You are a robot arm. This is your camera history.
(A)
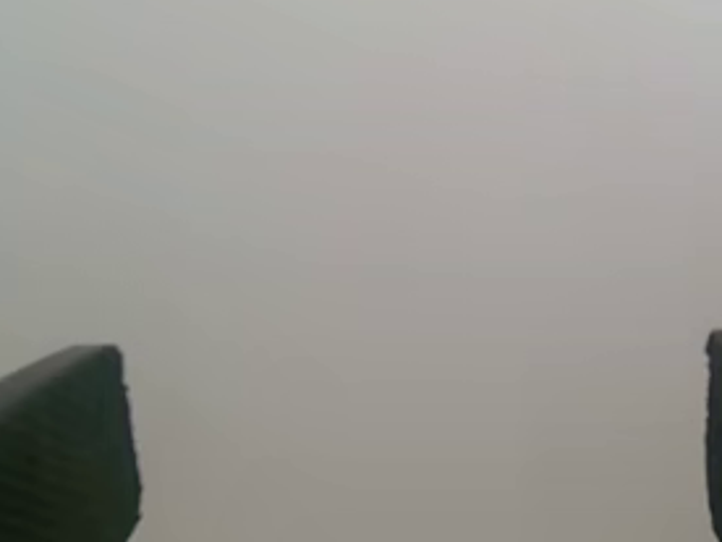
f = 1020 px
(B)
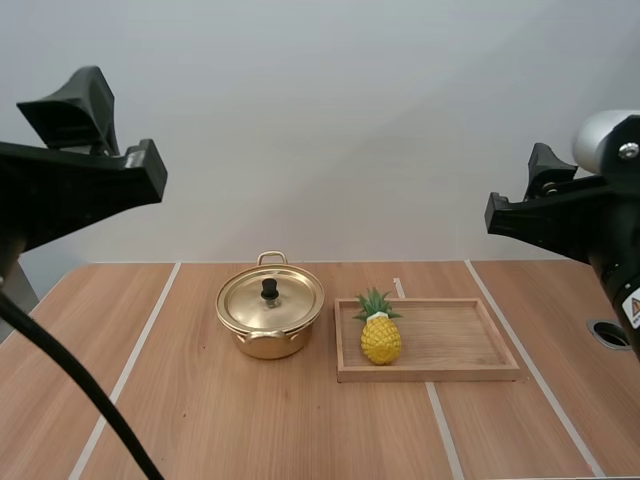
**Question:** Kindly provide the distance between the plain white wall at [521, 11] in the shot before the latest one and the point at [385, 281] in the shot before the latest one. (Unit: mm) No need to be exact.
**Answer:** 163 mm

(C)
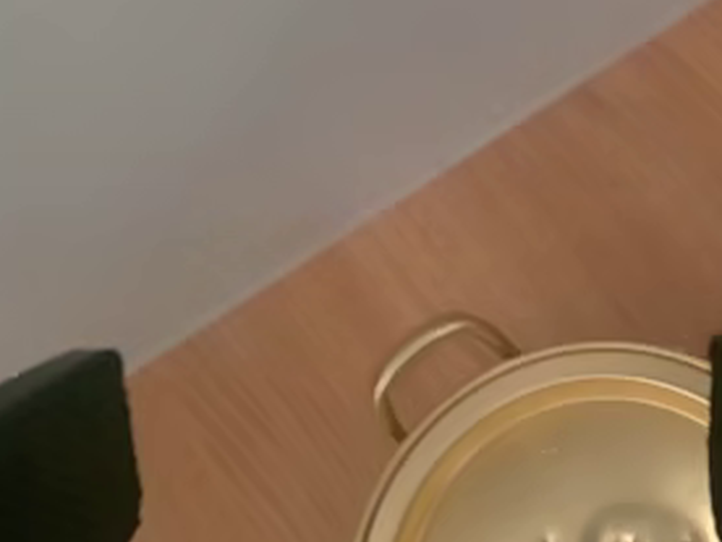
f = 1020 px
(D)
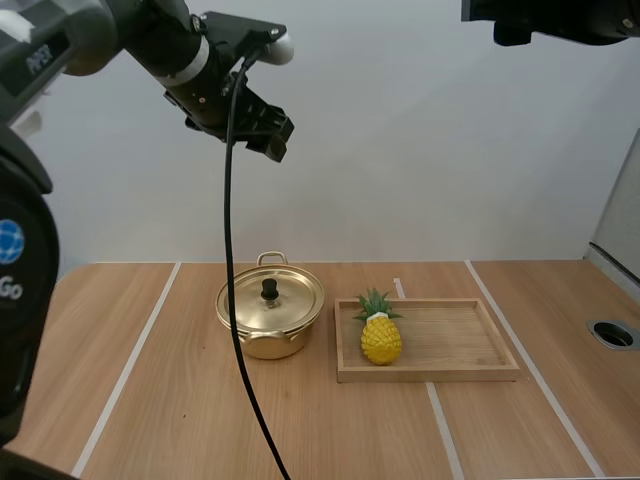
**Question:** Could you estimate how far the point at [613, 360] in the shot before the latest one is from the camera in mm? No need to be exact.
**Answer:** 351 mm

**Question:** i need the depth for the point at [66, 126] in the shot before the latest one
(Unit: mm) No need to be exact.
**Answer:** 336 mm

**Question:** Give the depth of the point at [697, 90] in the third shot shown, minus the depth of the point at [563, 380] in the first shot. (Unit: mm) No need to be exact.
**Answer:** -93 mm

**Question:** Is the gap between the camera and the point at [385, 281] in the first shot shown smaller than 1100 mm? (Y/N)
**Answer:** Y

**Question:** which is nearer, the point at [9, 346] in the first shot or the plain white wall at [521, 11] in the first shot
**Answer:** the plain white wall at [521, 11] in the first shot

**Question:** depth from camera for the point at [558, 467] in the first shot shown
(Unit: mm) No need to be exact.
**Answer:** 559 mm

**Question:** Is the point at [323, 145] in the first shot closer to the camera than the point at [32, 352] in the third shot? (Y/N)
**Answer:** N

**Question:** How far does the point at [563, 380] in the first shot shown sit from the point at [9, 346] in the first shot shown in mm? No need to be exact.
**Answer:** 309 mm

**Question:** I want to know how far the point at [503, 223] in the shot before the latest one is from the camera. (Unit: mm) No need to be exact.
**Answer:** 462 mm

